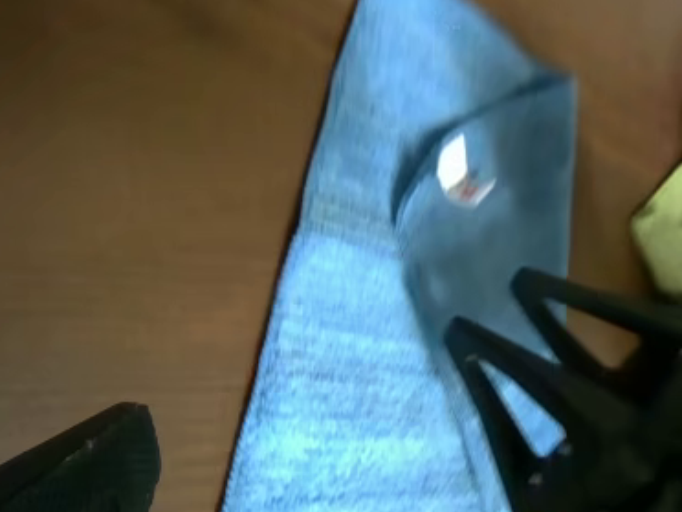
How far is the lime-green cloth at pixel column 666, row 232 from my fingertips?
1: 1.08 m 2: 0.39 m 3: 0.65 m 4: 1.81 m
-> 2
